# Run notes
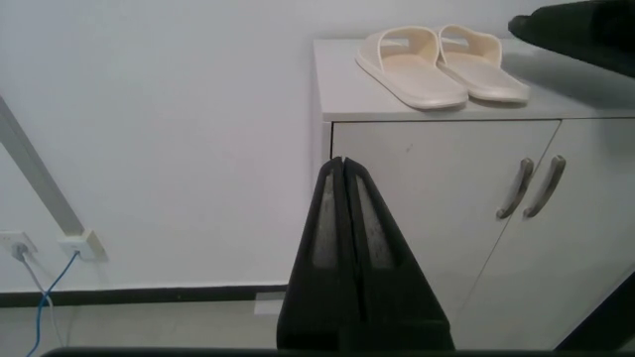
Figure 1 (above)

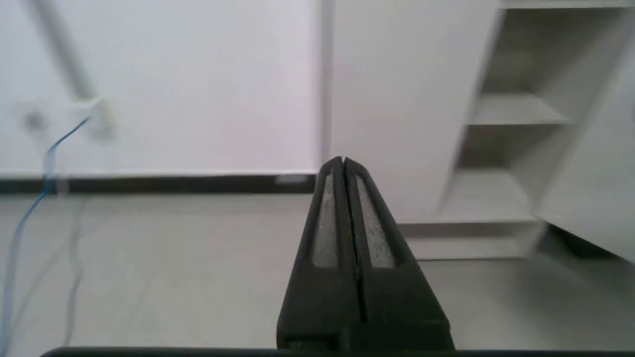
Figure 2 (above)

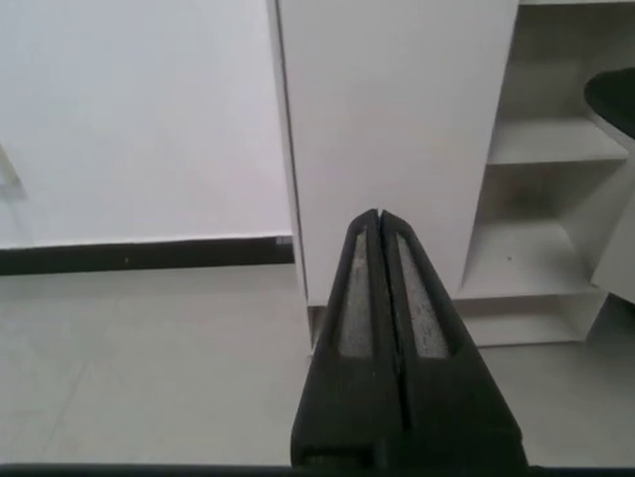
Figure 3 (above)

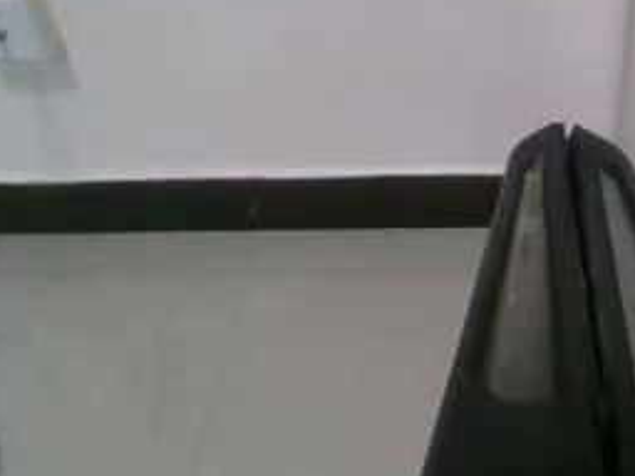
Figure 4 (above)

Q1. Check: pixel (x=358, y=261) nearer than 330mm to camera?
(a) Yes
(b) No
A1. b

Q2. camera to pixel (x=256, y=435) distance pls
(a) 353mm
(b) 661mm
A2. b

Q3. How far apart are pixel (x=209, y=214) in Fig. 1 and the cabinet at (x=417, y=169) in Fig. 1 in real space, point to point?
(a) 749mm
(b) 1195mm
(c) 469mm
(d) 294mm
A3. c

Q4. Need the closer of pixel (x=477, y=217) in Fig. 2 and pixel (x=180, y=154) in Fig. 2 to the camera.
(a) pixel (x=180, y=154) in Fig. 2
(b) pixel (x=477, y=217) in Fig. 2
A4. b

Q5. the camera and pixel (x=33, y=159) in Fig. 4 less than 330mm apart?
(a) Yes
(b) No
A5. b

